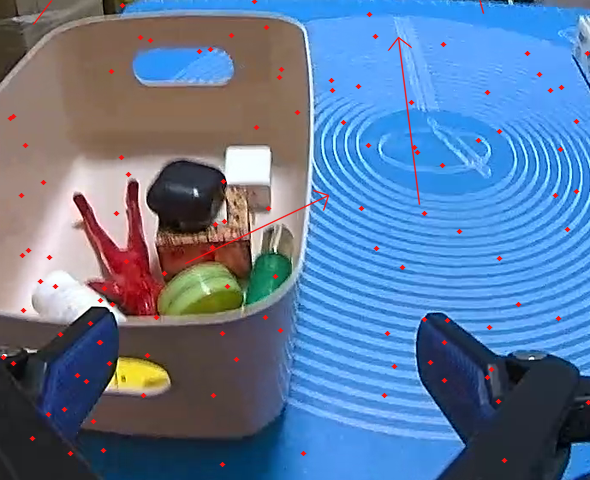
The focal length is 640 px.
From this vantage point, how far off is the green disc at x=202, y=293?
About 33.9 cm
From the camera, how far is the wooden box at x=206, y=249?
About 38.3 cm
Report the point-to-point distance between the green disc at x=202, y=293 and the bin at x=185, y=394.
About 6.9 cm
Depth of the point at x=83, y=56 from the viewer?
About 46.4 cm
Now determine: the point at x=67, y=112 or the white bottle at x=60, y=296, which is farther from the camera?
The point at x=67, y=112
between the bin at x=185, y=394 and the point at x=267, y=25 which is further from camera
The point at x=267, y=25
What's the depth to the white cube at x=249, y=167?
About 45.8 cm
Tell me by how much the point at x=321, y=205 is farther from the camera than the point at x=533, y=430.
About 39.4 cm
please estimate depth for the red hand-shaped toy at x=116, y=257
About 40.6 cm
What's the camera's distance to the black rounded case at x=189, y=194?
About 38.2 cm
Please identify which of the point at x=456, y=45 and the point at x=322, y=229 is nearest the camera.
The point at x=322, y=229
